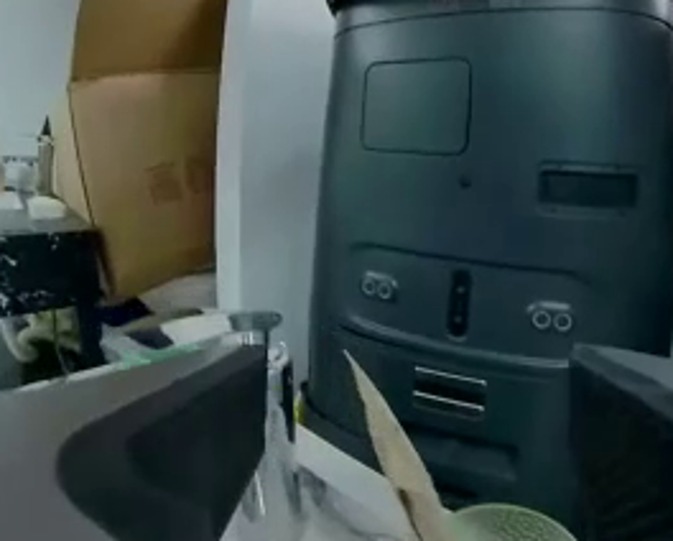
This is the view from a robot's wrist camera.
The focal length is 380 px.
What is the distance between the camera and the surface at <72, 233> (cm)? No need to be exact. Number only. 70
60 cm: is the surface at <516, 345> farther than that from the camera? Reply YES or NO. NO.
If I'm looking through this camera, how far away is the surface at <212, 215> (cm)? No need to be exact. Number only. 92
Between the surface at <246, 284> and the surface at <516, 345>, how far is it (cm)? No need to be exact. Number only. 51
